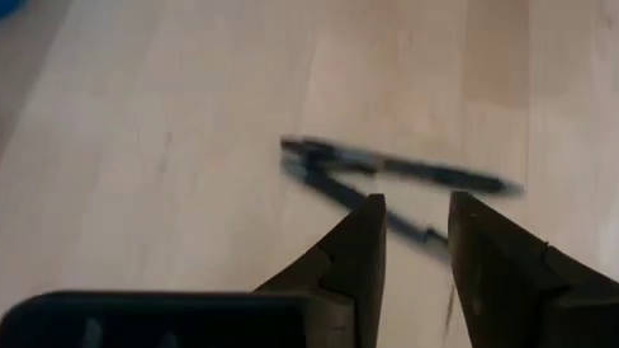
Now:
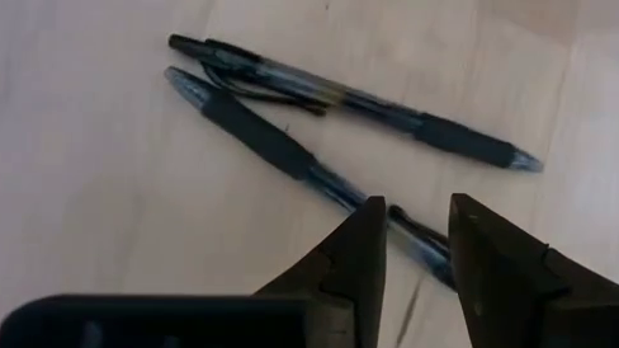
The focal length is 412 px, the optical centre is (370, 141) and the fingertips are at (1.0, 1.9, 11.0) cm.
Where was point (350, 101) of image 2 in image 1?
[390, 164]
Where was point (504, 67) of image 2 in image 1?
[485, 130]
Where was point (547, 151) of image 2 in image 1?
[526, 180]
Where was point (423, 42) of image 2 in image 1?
[429, 121]
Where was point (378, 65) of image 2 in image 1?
[403, 139]
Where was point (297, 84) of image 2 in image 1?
[357, 158]
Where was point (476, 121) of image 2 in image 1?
[473, 167]
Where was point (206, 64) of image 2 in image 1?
[303, 153]
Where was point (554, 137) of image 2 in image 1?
[529, 170]
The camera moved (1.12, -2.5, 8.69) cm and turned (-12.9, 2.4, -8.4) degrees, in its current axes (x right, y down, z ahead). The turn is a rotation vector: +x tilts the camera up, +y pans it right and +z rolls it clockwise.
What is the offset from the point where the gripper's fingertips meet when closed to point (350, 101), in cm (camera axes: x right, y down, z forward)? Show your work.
Match in image 1: (390, 164)
Lens distortion: small
Corrected for the turn = (390, 164) rotated by (12.9, -2.4, 8.4) degrees = (376, 72)
Shift in y = 72 - 101 = -29 px
Pixels from centre = 72 - 141 = -69 px
Depth = (focal length · move down - pixels from centre · move ahead) / shift = (412 · (-2.5) - (-69) · 8.69) / (-29) = (-1030 - (-599.61)) / (-29) = -430.39 / (-29) = 14.8 cm
Right of the camera = (x - centre x) · depth / focal length = (350 - 370) · 14.8 / 412 = -0.7 cm
Down from the camera = (y - centre y) · depth / focal length = (101 - 141) · 14.8 / 412 = -1.4 cm
From the fingertips = (right, down, depth) - fingertips = (-0.7, -1.4, 14.8) - (1.0, 1.9, 11.0) = (-1.7, -3.3, 3.8) cm
Is that point where the fingertips would close? no
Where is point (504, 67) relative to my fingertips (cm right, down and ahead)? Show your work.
Match in image 1: (485, 130)
Lens distortion: small
Corrected for the turn = (485, 130) rotated by (12.9, -2.4, 8.4) degrees = (477, 52)
Shift in x = 477 - 504 = -27 px
Pixels from centre = 477 - 370 = 107 px
Depth = (focal length · move right - pixels from centre · move ahead) / shift = (412 · 1.12 - 107 · 8.69) / (-27) = (461.44 - 929.83) / (-27) = -468.39 / (-27) = 17.3 cm
Right of the camera = (x - centre x) · depth / focal length = (504 - 370) · 17.3 / 412 = 5.6 cm
Down from the camera = (y - centre y) · depth / focal length = (67 - 141) · 17.3 / 412 = -3.1 cm
From the fingertips = (right, down, depth) - fingertips = (5.6, -3.1, 17.3) - (1.0, 1.9, 11.0) = (4.6, -5.0, 6.3) cm
Is that point where the fingertips would close? no
